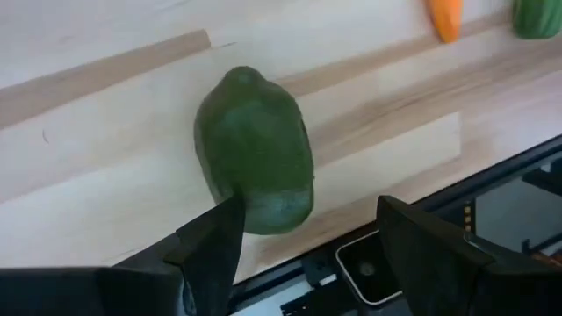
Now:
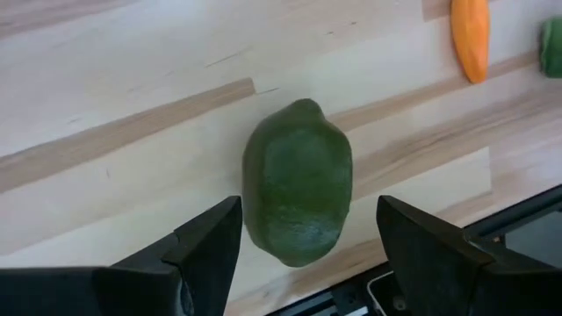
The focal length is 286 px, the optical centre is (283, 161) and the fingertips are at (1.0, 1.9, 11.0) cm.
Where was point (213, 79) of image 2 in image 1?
[161, 29]
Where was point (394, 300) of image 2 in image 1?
[362, 266]
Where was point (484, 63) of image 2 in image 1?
[457, 21]
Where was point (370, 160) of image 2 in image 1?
[337, 123]
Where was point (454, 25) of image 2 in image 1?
out of view
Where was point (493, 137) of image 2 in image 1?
[463, 101]
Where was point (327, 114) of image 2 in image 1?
[289, 74]
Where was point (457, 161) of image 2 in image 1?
[426, 125]
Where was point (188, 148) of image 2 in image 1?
[138, 109]
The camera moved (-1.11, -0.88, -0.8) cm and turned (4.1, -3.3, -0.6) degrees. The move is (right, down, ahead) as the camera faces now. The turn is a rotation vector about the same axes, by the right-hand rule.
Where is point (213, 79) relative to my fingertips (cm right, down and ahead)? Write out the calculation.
In image 1: (161, 29)
Lens distortion: small
Corrected for the turn = (161, 29) rotated by (-4.1, 3.3, 0.6) degrees = (184, 55)
Parallax in x = 184 - 213 = -29 px
Pixels from centre = 184 - 283 = -99 px
Depth = (focal length * move right - pixels from centre * move ahead) / parallax = (286 * (-1.11) - (-99) * (-0.8)) / (-29) = (-317.46 - 79.2) / (-29) = -396.66 / (-29) = 13.7 cm
Right of the camera = (x - centre x) * depth / focal length = (213 - 283) * 13.7 / 286 = -3.4 cm
Down from the camera = (y - centre y) * depth / focal length = (79 - 161) * 13.7 / 286 = -3.9 cm
From the fingertips = (right, down, depth) - fingertips = (-3.4, -3.9, 13.7) - (1.0, 1.9, 11.0) = (-4.4, -5.8, 2.7) cm
Would the fingertips close on that exact spot? no
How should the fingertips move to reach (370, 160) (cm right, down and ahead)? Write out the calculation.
In image 1: (337, 123)
Lens distortion: small
Corrected for the turn = (337, 123) rotated by (-4.1, 3.3, 0.6) degrees = (354, 144)
Parallax in x = 354 - 370 = -16 px
Pixels from centre = 354 - 283 = 71 px
Depth = (focal length * move right - pixels from centre * move ahead) / parallax = (286 * (-1.11) - 71 * (-0.8)) / (-16) = (-317.46 - (-56.8)) / (-16) = -260.66 / (-16) = 16.3 cm
Right of the camera = (x - centre x) * depth / focal length = (370 - 283) * 16.3 / 286 = 5.0 cm
Down from the camera = (y - centre y) * depth / focal length = (160 - 161) * 16.3 / 286 = -0.1 cm
From the fingertips = (right, down, depth) - fingertips = (5.0, -0.1, 16.3) - (1.0, 1.9, 11.0) = (4.0, -2.0, 5.3) cm
Would the fingertips close on that exact spot? no
